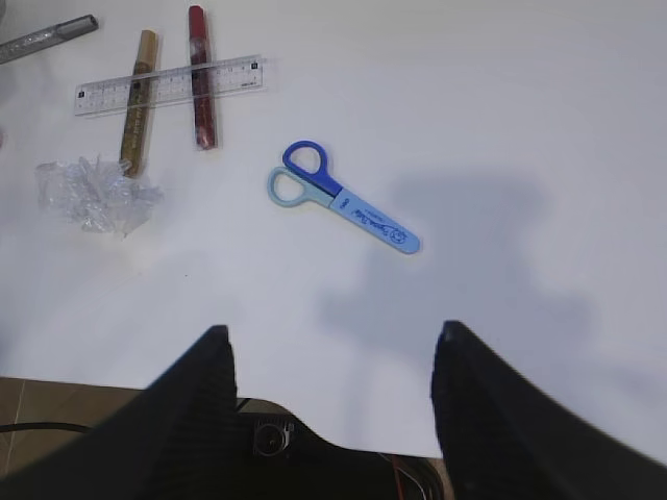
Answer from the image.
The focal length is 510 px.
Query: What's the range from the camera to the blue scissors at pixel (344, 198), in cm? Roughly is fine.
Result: 36
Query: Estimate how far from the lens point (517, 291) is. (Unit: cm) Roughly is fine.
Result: 33
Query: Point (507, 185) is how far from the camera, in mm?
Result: 347
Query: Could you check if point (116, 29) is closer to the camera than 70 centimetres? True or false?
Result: true
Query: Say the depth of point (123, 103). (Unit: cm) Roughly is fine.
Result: 42
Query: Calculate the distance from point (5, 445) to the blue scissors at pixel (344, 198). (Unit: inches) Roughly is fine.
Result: 47
